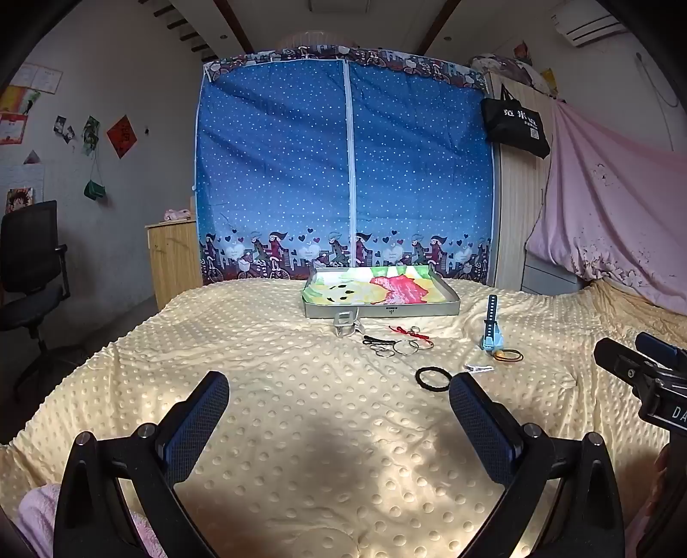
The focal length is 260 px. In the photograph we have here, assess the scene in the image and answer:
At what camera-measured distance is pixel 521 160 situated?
111.3cm

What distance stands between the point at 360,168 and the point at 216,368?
1.06 m

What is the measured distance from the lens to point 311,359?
390 mm

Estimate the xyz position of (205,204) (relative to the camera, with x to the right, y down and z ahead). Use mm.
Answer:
(-672, -476, 1139)

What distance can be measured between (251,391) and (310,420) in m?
0.09

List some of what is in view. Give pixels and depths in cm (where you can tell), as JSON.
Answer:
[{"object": "brown hair tie", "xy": [508, 356]}, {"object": "blue watch", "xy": [491, 326], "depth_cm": 42.7}, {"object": "black hair tie", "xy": [433, 379]}, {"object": "shallow grey tray", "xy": [382, 310], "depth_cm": 55.0}, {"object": "blue dotted fabric wardrobe", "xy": [343, 171], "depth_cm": 110.4}, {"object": "pink sheet", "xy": [609, 206]}]

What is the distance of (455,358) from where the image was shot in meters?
0.40

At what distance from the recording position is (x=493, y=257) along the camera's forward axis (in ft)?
4.30

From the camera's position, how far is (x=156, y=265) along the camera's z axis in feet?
4.55

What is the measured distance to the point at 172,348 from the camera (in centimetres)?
39.3

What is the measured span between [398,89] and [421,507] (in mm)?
1503

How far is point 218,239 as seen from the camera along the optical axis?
118.5 cm

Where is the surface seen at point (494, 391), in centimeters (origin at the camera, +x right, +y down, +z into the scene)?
(22.7, 13.4, 32.1)

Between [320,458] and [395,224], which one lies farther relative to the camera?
[395,224]

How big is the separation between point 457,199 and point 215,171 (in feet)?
3.92

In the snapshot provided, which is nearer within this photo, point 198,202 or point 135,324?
point 198,202

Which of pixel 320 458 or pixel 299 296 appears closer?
pixel 320 458

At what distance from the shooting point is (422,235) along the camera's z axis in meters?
1.17
